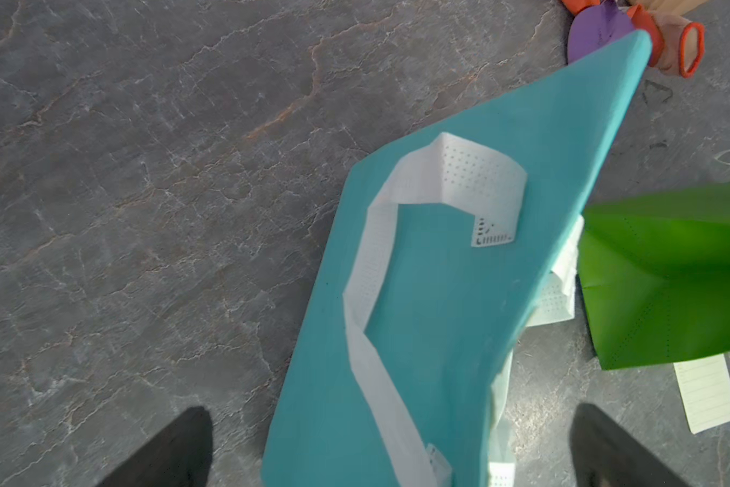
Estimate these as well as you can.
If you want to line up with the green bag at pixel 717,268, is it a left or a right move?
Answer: Right
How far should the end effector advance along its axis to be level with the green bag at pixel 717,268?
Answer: 6.4 in
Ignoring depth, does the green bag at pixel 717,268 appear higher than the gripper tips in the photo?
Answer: Yes
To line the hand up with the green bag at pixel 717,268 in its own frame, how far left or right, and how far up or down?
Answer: Right: 9.8 in, down: 2.5 in
